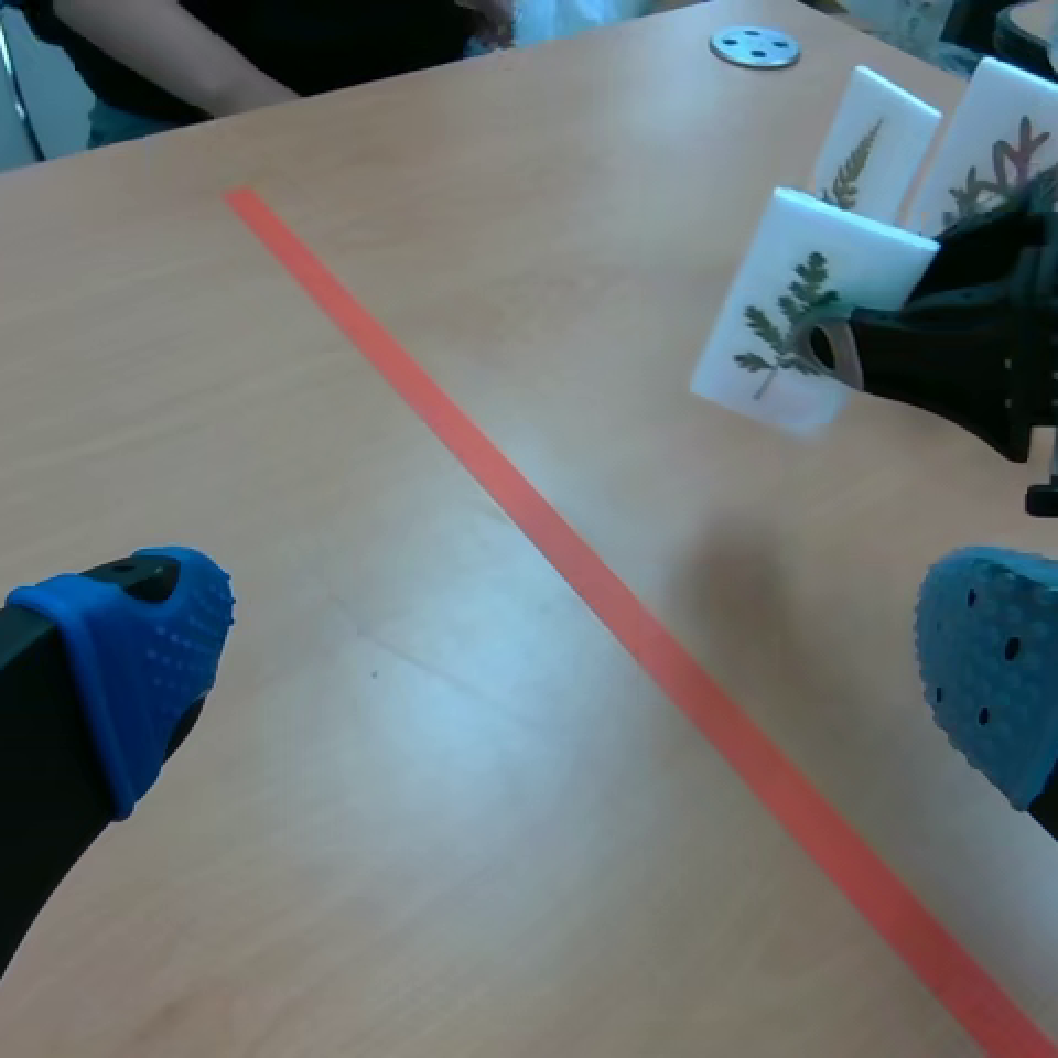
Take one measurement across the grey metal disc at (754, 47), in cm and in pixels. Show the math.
Actual size: about 7.7 cm
Endpoints: (710, 47), (799, 47)
Size in pixels = 799 - 710 = 89 px
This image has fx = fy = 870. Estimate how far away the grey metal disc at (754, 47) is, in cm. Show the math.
Depth = focal length * actual size / size in pixels = 870 * 7.7 / 89 = 75.3 cm
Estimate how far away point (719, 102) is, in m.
0.665
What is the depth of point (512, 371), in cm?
45.3
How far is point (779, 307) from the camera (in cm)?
30.8
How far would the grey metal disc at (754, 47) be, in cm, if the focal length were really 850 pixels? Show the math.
Depth = focal length * actual size / size in pixels = 850 * 7.7 / 89 = 73.5 cm
